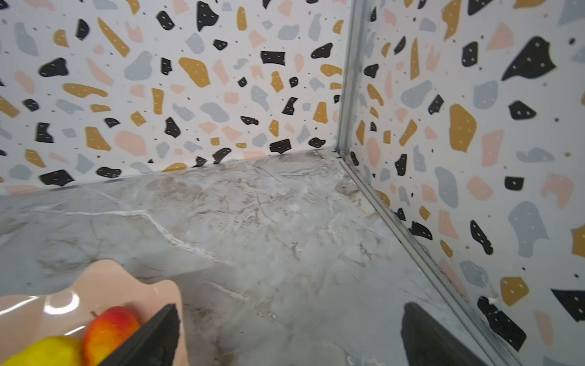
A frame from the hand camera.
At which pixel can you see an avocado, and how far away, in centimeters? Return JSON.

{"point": null, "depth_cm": null}

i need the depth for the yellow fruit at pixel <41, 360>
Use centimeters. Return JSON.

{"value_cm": 18.4}

